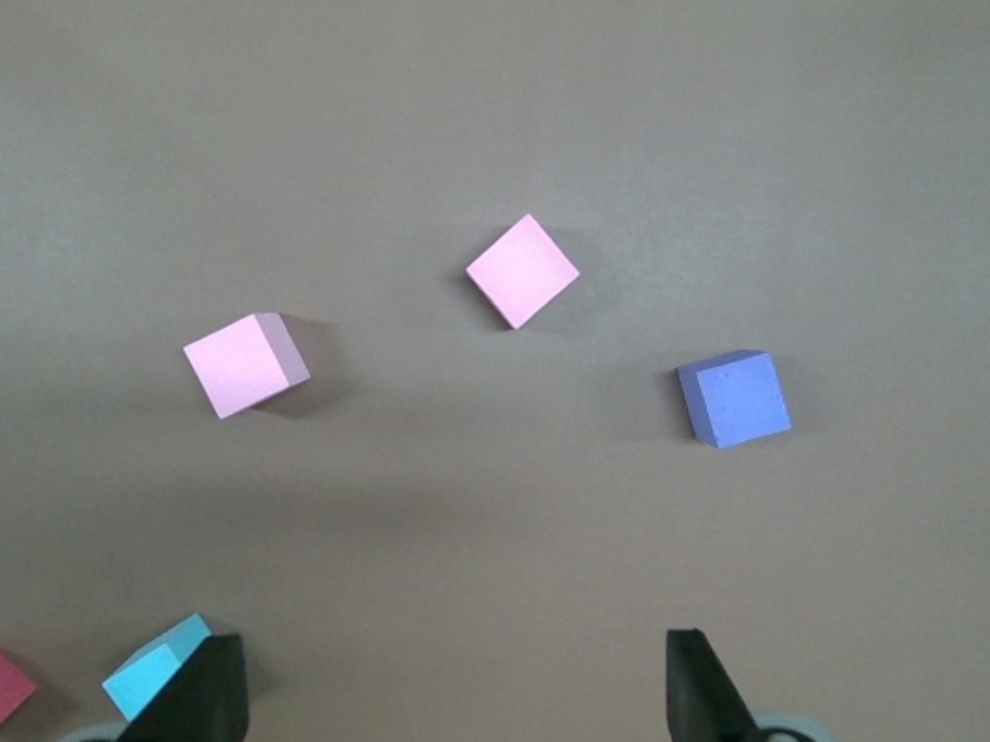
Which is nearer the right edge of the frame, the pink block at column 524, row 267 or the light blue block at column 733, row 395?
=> the light blue block
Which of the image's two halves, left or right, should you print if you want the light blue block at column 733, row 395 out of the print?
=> left
